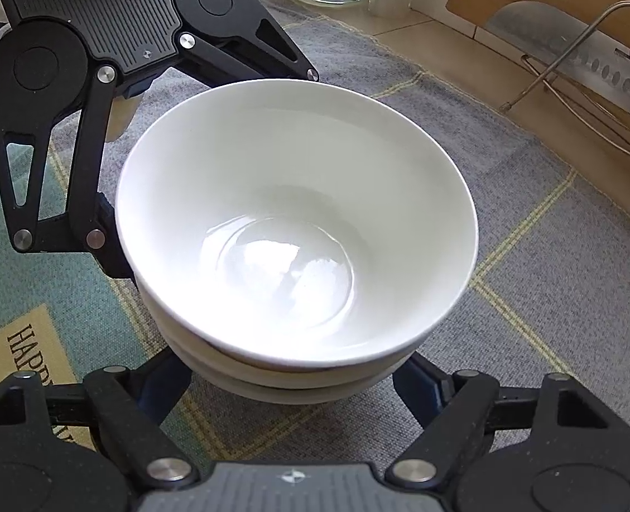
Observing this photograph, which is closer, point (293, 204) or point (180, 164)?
point (180, 164)

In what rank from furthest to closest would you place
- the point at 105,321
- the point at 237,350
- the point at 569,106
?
the point at 569,106
the point at 105,321
the point at 237,350

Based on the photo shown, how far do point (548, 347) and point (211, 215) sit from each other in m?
0.18

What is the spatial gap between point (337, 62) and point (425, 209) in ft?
0.81

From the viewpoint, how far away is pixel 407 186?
138 mm

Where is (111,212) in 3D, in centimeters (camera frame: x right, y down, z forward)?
(-7.4, -1.6, 13.7)

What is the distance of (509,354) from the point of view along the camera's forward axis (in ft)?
0.62

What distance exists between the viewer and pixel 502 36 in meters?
0.29

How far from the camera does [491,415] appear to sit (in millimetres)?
88

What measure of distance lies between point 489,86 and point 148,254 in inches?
14.07

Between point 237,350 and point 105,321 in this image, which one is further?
point 105,321

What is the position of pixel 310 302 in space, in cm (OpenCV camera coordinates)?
(-0.1, 1.5, 13.6)

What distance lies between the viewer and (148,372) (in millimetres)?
106

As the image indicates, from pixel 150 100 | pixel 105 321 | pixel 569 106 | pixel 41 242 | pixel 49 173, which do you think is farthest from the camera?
pixel 569 106

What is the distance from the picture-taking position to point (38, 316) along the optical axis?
0.18 meters

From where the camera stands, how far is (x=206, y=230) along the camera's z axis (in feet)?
0.45

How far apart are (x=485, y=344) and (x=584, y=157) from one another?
0.22m

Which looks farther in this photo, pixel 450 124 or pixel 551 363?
pixel 450 124

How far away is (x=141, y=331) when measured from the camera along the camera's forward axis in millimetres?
185

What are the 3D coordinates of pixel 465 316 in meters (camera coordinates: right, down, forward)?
(0.077, 0.031, 0.201)

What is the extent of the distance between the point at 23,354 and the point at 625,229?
1.310ft

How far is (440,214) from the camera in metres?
0.13

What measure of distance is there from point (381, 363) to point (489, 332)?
0.421 feet
